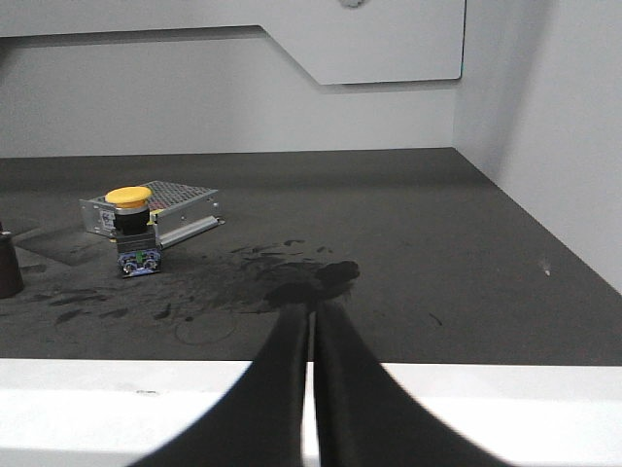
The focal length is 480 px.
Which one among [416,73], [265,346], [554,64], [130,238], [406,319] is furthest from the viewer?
[416,73]

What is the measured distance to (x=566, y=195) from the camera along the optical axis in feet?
1.532

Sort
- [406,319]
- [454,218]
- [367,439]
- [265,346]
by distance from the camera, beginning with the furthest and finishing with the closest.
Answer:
[454,218] → [406,319] → [265,346] → [367,439]

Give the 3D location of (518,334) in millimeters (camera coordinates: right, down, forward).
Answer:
(141, 79, 328)

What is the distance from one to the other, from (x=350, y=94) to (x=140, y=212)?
0.622 m

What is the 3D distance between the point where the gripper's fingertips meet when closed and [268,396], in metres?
0.045

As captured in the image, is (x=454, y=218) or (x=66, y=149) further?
(x=66, y=149)

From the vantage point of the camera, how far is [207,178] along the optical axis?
792 mm

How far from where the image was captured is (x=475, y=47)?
795 mm

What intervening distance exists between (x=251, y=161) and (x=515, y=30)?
0.491 meters

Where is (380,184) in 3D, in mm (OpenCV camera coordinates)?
(104, -50, 715)

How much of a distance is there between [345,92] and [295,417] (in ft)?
3.036

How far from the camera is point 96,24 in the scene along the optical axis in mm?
912

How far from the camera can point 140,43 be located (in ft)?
3.079

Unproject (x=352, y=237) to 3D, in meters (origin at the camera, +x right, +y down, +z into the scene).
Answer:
(0.044, 0.021, 0.511)

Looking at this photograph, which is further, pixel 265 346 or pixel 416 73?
pixel 416 73

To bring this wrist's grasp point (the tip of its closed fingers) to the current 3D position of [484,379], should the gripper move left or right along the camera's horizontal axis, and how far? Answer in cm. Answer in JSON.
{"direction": "right", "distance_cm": 9.0}

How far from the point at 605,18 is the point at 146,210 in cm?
42.3

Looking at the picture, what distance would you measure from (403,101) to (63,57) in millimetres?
681

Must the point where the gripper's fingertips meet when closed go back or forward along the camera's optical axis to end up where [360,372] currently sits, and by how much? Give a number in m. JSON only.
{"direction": "back", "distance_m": 0.036}

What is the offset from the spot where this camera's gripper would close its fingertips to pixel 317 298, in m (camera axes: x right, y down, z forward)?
(0.005, 0.035, 0.266)

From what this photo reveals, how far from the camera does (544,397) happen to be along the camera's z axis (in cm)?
23.5

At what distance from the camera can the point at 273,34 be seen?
89.2cm

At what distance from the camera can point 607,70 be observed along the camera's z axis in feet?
1.295

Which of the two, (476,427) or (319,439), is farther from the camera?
(476,427)

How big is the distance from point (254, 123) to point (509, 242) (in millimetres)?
634

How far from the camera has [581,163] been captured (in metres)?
0.437
